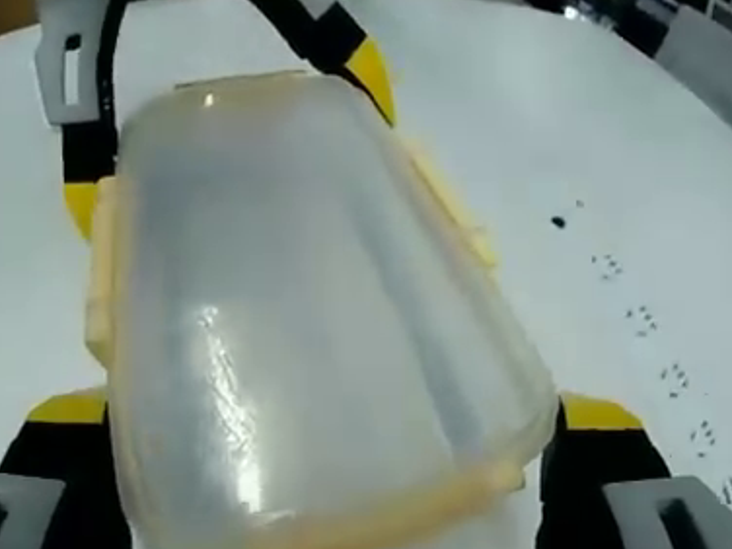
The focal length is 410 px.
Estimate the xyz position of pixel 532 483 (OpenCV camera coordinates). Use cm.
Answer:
(6.9, 8.8, 14.6)

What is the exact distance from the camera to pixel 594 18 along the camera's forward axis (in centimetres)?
329.0

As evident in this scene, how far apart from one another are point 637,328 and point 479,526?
5.64 inches

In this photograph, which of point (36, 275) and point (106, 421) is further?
point (36, 275)

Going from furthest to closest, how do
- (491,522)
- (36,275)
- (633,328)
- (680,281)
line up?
(680,281) → (633,328) → (36,275) → (491,522)

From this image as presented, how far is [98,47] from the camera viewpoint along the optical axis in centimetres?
10.5

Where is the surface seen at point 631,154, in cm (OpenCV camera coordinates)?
(25.6, -10.2, 32.1)

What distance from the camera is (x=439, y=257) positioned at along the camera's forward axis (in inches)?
4.70

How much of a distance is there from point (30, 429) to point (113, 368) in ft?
0.092

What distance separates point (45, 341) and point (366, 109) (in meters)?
0.179

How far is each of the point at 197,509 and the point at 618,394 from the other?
19.1cm

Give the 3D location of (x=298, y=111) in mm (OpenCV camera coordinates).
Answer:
(-28, -68, 161)

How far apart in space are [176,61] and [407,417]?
1.177ft

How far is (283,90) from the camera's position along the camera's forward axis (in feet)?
0.545

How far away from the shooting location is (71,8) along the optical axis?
0.307 feet

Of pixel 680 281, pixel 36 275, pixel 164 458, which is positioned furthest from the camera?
pixel 680 281

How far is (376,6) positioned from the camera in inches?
18.08

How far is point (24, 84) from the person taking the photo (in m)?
0.265

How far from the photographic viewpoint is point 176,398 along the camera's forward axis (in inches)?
3.35

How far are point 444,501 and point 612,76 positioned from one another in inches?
23.53

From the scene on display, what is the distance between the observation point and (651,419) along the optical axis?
0.166 m

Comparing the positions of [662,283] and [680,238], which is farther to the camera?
[680,238]

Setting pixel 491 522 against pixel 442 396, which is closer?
pixel 442 396
